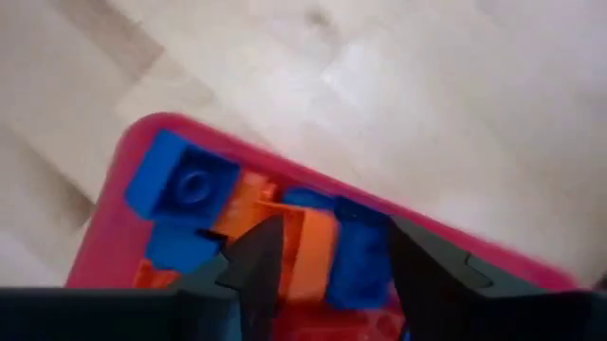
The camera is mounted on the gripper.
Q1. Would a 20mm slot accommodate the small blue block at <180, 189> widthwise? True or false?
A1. False

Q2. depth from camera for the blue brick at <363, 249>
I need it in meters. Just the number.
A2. 0.118

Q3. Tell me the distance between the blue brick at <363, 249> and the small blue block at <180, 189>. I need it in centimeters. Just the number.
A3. 7.3

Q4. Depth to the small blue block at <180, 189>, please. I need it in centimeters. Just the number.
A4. 11.5

